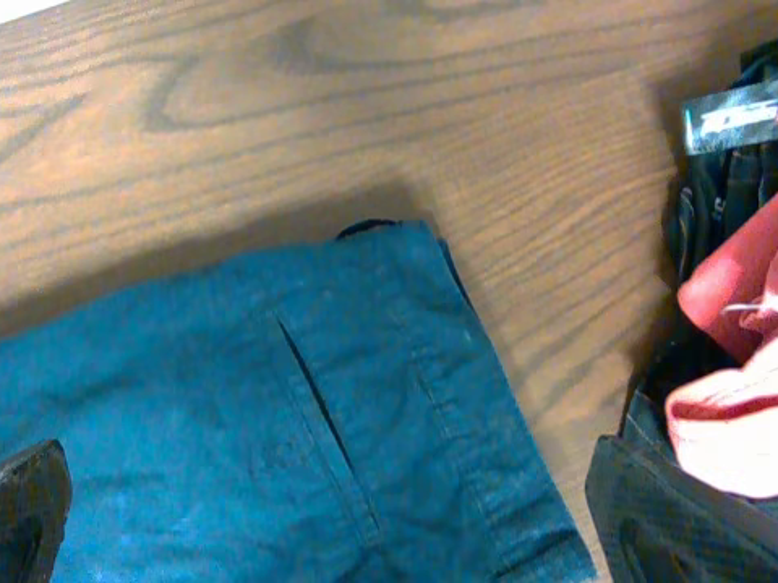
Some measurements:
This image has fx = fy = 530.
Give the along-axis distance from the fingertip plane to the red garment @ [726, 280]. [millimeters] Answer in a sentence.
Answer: The gripper's remaining advance to be level with the red garment @ [726, 280] is 174 mm.
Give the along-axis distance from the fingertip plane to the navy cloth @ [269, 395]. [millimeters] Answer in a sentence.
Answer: The gripper's remaining advance to be level with the navy cloth @ [269, 395] is 163 mm.
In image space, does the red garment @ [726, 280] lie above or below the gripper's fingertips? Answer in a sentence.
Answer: In the picture, the red garment @ [726, 280] is above the gripper's fingertips.
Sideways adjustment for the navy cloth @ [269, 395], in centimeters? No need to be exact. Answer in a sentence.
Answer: Measured left/right from the fingertips, the navy cloth @ [269, 395] sits 3 cm left.
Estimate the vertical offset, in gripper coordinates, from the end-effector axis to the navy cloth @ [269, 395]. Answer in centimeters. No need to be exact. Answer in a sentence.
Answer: The up/down move of the end effector in its own frame that lines it up with the navy cloth @ [269, 395] is 10 cm down.
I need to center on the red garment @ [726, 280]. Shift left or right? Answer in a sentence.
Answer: In the photo, the red garment @ [726, 280] is found to the right of the gripper.
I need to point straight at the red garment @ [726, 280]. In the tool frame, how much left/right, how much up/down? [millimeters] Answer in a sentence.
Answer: The alignment correction needed for the red garment @ [726, 280] in the gripper's frame is 205 mm right and 36 mm down.
